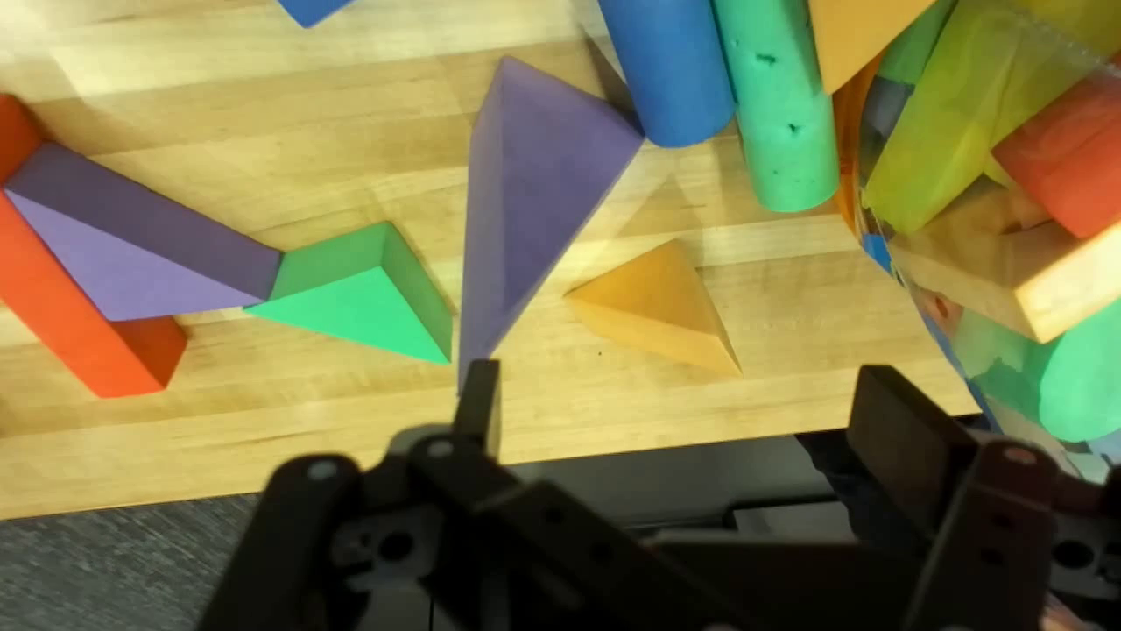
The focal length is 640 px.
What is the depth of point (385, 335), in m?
0.316
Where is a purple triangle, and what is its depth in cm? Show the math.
Position in the image: (153, 259)
Opposite edges: (102, 312), (158, 195)
Size in the image = sqrt((158 - 102)^2 + (312 - 195)^2) = 130 px
Actual size ≈ 5.9 cm
Depth = focal length * actual size / size in the image = 640 * 5.9 / 130 = 29.0 cm
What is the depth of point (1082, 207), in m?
0.183
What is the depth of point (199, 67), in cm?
25.7
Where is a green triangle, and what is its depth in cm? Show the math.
Position in the image: (356, 292)
Opposite edges: (346, 338), (376, 225)
Size in the image = sqrt((376 - 346)^2 + (338 - 225)^2) = 117 px
Actual size ≈ 5.7 cm
Depth = focal length * actual size / size in the image = 640 * 5.7 / 117 = 31.2 cm
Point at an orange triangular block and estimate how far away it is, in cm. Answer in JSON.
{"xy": [644, 305], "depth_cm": 31.9}
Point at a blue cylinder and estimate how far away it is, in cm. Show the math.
Position in the image: (663, 29)
Opposite edges: (625, 77), (722, 52)
Size in the image = sqrt((722 - 625)^2 + (77 - 52)^2) = 100 px
Actual size ≈ 3.7 cm
Depth = focal length * actual size / size in the image = 640 * 3.7 / 100 = 23.7 cm
